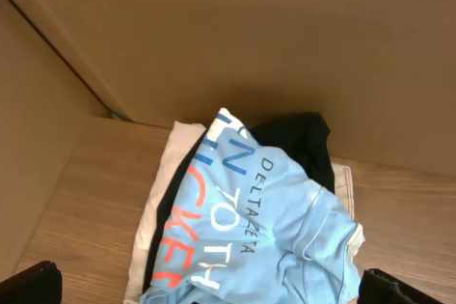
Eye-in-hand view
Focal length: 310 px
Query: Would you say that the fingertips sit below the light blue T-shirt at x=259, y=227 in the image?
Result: yes
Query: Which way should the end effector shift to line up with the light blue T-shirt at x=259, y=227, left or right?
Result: right
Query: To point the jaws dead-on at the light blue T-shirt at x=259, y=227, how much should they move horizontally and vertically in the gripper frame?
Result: right by 5.3 cm / down by 14.0 cm
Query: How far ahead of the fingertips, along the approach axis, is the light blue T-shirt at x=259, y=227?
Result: ~21.5 cm
